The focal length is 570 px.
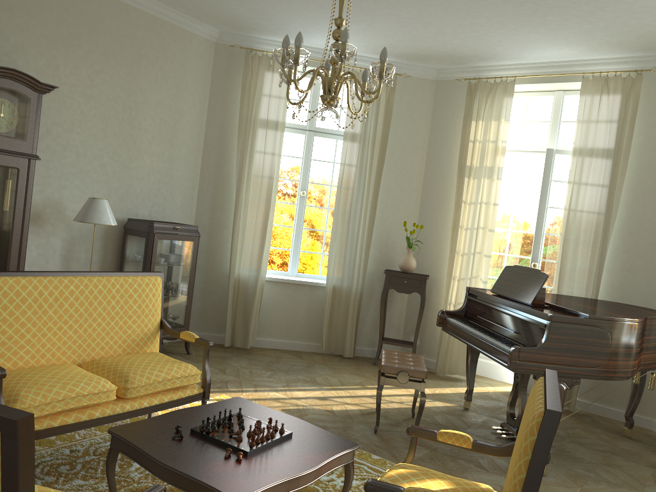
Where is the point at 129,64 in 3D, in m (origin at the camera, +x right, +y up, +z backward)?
(-2.00, 1.83, -5.72)

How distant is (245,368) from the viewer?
586 cm

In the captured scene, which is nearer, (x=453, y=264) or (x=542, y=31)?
(x=542, y=31)

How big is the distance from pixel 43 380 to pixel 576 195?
16.5ft

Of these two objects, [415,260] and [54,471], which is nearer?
[54,471]

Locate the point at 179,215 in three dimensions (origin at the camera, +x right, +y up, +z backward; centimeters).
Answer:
(-169, 35, -647)

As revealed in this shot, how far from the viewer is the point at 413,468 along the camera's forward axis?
249 cm

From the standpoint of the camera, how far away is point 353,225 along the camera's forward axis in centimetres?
675

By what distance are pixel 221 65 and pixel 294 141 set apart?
1237mm

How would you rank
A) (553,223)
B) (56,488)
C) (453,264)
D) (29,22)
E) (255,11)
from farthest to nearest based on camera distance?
(453,264) → (553,223) → (255,11) → (29,22) → (56,488)

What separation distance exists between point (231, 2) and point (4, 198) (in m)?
2.78

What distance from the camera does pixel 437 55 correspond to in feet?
20.8

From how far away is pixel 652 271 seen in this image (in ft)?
18.2

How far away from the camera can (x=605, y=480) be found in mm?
4104

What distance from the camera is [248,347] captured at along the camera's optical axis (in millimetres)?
6549

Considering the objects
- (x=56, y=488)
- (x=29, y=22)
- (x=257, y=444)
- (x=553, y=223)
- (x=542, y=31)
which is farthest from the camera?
(x=553, y=223)

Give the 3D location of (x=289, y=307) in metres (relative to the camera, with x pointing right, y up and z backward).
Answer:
(-0.46, -0.75, -6.88)

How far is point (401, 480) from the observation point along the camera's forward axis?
2.34m

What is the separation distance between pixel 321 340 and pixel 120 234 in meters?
2.58

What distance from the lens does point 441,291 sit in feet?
22.4

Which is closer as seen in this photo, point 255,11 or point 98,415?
point 98,415

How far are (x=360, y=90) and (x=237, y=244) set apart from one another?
3.64 meters

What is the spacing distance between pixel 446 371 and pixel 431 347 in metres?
0.41
